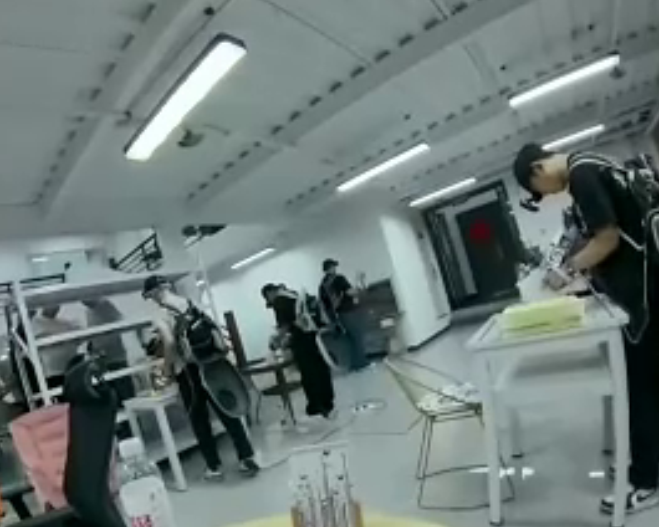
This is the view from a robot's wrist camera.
[request] Out of the point at column 142, row 215 and the point at column 3, row 212, which one is the farther away?
[reply] point at column 142, row 215
[request] The point at column 354, row 423 further away than the point at column 493, row 292? Return a boolean.
[reply] False
[request] Would the point at column 379, row 478 be more than 1m from the camera in this shot? Return a boolean.
[reply] True
[request] Which one is less deep in the scene, the point at column 297, row 239 or the point at column 105, row 304?
[reply] point at column 105, row 304
